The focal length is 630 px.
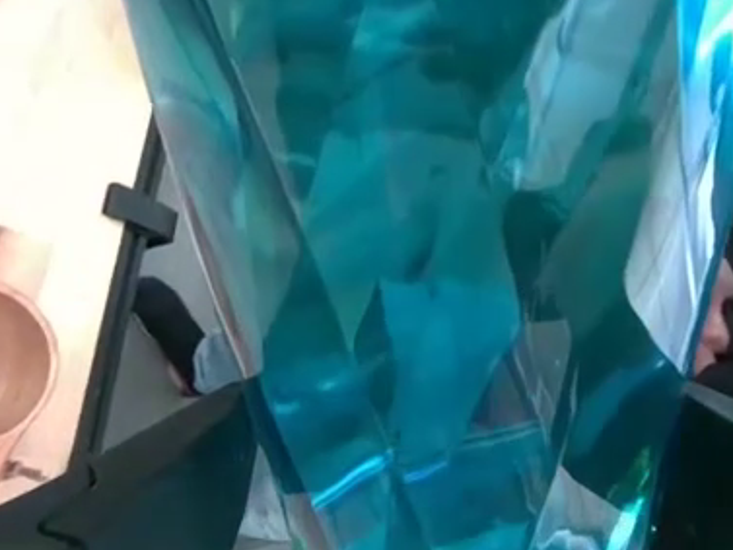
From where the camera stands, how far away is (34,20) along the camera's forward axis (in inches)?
18.30

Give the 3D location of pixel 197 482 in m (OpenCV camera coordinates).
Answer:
(-0.022, 0.027, 0.082)

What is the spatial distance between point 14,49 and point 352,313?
46.4 cm

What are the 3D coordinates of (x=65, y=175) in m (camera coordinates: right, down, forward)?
(-0.213, -0.070, 0.461)

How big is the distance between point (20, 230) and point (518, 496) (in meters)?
0.428

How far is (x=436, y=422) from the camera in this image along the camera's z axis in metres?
0.085

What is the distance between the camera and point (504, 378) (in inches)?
3.28

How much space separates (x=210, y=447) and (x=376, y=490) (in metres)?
0.024

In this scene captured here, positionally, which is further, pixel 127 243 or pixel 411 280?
pixel 127 243

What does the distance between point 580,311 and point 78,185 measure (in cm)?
45.8

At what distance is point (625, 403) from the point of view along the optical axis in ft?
0.273

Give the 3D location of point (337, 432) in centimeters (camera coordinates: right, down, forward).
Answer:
(-0.4, 2.2, 8.7)

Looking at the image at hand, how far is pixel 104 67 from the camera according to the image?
503mm

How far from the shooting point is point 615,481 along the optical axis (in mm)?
86

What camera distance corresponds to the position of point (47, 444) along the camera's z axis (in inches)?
16.40

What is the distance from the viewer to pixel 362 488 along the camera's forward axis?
0.088 m

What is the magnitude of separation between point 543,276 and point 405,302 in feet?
0.060

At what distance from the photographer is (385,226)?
8.1cm

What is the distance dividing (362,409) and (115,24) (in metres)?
0.522

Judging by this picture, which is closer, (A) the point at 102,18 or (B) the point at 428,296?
(B) the point at 428,296
